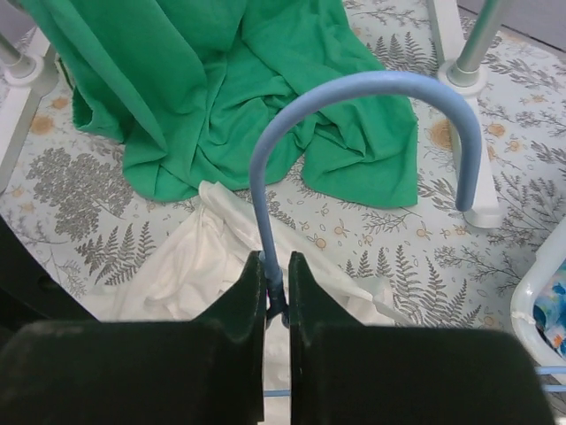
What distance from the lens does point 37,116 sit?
47.0cm

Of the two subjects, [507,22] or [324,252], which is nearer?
[324,252]

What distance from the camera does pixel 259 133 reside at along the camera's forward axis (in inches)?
15.02

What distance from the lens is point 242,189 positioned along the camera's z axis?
15.97 inches

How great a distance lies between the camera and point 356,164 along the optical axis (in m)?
0.396

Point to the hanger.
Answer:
(372,80)

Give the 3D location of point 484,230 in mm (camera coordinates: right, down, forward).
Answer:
(215, 15, 369)

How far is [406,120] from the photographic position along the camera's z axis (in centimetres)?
39.2

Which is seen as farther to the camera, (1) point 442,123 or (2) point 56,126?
(2) point 56,126

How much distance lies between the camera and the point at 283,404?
0.329 meters

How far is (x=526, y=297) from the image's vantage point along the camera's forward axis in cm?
24.4

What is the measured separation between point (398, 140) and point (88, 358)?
0.407 meters

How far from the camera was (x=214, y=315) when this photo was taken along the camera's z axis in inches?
3.18

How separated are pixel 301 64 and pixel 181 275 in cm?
27.5

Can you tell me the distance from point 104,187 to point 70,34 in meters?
0.224

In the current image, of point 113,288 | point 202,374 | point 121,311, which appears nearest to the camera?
point 202,374

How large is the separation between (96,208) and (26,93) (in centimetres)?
20.1

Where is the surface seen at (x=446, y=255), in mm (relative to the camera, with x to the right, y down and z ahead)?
(171, 41, 363)
